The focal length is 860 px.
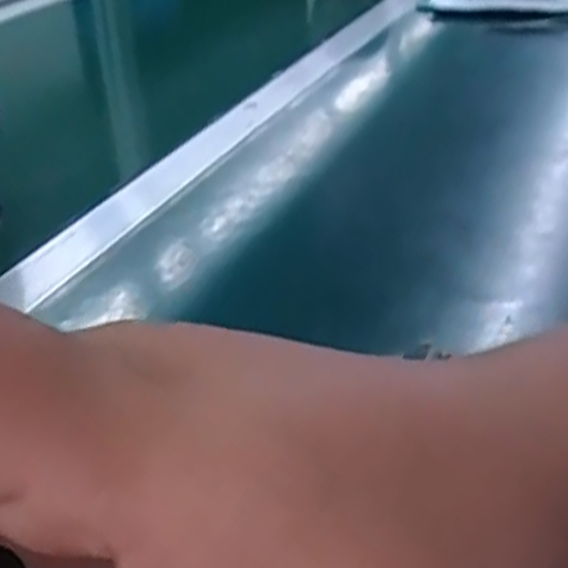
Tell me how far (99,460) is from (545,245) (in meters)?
0.453

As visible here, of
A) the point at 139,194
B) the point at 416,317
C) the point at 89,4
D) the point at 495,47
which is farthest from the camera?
the point at 89,4

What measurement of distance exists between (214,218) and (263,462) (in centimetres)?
45.7

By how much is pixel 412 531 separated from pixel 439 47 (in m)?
0.949

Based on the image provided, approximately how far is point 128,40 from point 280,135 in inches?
27.47

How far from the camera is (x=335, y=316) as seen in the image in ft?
1.552

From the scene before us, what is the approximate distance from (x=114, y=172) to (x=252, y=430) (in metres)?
1.288

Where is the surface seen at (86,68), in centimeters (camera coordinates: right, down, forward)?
(-28.6, -31.3, 125.1)

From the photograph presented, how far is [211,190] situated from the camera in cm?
57.7

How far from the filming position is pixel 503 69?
3.132 ft

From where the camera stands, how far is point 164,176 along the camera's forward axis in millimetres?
588

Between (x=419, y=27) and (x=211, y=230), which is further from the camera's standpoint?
(x=419, y=27)

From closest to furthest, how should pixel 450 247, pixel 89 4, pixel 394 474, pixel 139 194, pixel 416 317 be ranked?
pixel 394 474
pixel 416 317
pixel 450 247
pixel 139 194
pixel 89 4

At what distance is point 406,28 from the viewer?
3.291 feet

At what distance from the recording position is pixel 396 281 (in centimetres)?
48.3

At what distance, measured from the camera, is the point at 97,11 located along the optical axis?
1224mm

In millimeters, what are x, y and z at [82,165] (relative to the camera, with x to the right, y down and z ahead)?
(-303, -179, 1304)

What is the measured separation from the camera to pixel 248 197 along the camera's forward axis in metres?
0.581

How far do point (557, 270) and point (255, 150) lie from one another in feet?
0.807

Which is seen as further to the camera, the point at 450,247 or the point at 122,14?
the point at 122,14

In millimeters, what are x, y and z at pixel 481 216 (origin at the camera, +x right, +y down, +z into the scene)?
(122, -42, 523)

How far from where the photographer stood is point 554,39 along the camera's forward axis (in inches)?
35.18

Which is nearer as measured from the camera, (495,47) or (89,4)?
(495,47)
